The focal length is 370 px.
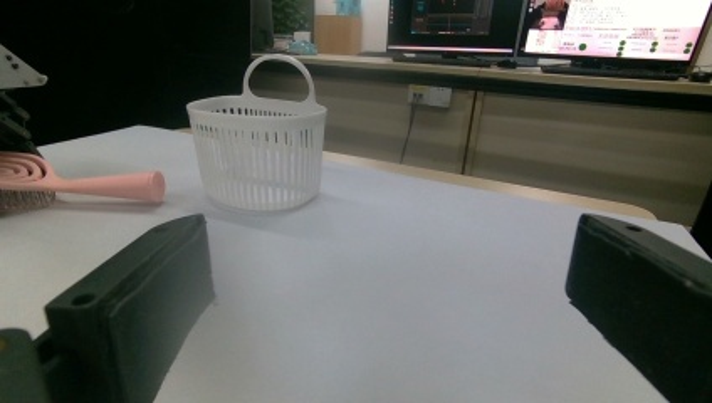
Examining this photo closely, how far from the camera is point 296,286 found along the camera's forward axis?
256 mm

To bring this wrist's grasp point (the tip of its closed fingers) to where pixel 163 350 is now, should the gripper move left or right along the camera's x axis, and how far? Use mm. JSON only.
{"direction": "left", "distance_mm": 44}

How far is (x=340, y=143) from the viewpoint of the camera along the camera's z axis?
1.718 meters

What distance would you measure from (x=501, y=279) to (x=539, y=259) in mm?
50

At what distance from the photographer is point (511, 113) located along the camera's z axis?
4.584 feet

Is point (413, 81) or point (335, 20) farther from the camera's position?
point (335, 20)

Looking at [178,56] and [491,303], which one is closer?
[491,303]

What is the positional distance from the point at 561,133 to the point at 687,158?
394 mm

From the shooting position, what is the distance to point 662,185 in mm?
1288

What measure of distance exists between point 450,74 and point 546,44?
0.484 meters

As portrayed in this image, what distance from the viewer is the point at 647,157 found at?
4.176 feet

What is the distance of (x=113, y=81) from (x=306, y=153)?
96.4cm

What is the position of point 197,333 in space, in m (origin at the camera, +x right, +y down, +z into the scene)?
(-0.093, 0.078, 0.213)

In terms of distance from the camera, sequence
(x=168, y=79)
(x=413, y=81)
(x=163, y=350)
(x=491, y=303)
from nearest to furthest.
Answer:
(x=163, y=350)
(x=491, y=303)
(x=168, y=79)
(x=413, y=81)

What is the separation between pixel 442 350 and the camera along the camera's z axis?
0.207 m

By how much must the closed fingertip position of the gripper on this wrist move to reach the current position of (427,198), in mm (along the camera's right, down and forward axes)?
(69, -8, 286)

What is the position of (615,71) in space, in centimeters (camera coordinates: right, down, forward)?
(98.8, -49.2, 137.6)

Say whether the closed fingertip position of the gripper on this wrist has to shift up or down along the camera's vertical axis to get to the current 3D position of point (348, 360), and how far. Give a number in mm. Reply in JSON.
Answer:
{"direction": "down", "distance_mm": 80}

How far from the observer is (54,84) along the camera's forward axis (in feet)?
2.879

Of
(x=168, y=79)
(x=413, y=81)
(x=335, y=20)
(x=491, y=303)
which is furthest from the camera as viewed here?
(x=335, y=20)

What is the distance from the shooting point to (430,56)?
1.759 m

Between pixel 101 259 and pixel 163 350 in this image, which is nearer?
pixel 163 350

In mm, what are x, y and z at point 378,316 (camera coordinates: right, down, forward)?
(15, 73, 231)

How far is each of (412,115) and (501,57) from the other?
1.683 ft

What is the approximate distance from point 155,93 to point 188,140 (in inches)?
28.63

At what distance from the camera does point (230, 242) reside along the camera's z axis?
0.306 m

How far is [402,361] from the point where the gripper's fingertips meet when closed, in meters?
0.120
